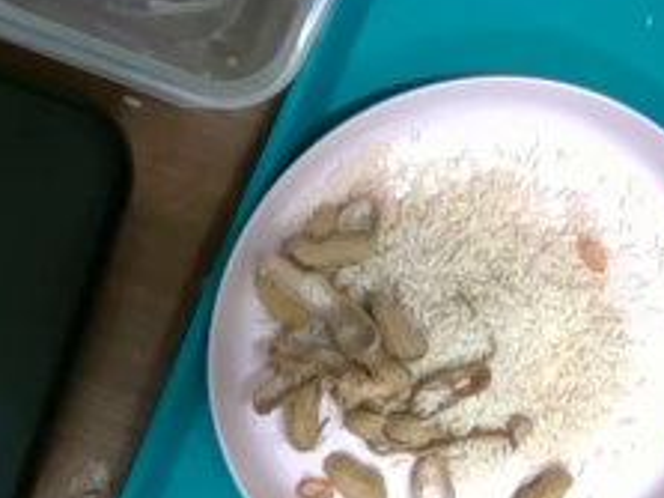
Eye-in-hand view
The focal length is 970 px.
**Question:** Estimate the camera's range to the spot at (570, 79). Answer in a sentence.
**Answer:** The spot at (570, 79) lies at roughly 0.323 metres from the camera.

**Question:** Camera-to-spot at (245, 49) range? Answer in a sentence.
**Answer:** The z-distance from the camera to the spot at (245, 49) is 0.313 metres.

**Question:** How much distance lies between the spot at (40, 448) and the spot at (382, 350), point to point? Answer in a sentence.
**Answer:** A string stretched from the spot at (40, 448) to the spot at (382, 350) would measure 0.121 metres.

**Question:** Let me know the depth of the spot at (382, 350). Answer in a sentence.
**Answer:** Seen from the camera, the spot at (382, 350) lies at a depth of 0.311 metres.

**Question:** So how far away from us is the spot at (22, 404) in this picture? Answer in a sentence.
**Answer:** The spot at (22, 404) lies at roughly 0.328 metres from the camera.

